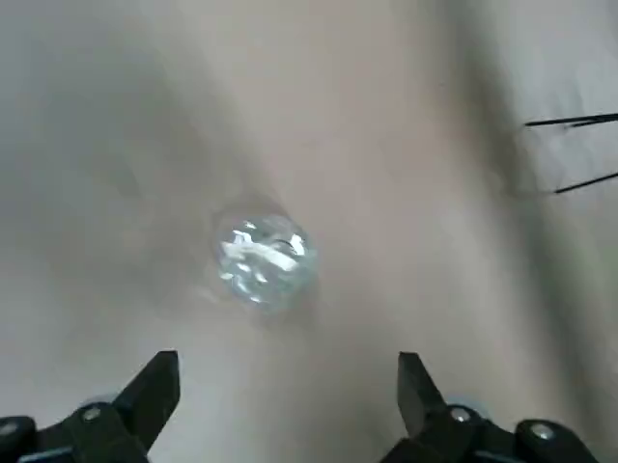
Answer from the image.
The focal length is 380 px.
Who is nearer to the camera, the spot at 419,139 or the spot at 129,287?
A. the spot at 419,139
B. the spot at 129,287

B

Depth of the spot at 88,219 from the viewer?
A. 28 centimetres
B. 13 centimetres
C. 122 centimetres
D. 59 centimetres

A

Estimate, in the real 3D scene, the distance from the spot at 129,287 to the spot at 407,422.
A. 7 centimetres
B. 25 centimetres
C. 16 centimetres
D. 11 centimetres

B

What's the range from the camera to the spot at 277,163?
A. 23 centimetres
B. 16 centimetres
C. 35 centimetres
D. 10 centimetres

C

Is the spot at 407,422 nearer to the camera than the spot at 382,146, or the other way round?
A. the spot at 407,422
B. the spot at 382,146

A

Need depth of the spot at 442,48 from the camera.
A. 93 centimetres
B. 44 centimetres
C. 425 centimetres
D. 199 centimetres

B

